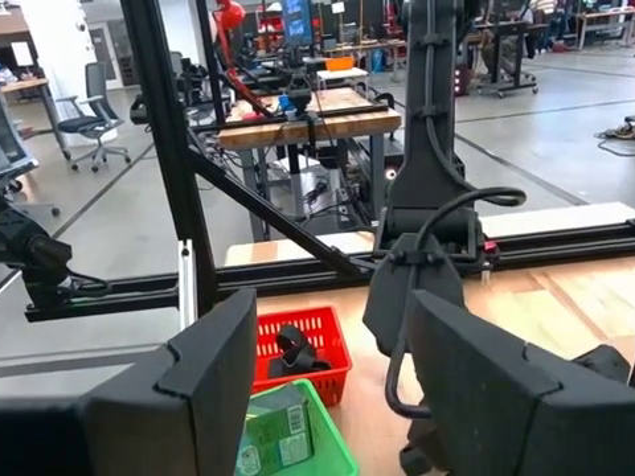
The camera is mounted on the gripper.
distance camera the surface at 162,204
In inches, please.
I'd say 134.2 inches.

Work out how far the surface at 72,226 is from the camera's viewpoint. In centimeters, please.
About 315.0 centimeters from the camera.

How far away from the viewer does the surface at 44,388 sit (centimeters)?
168.9 centimeters or so.

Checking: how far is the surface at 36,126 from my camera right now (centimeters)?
Depth: 496.1 centimeters.

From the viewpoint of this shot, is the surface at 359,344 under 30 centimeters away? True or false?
false

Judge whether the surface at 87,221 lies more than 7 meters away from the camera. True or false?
false

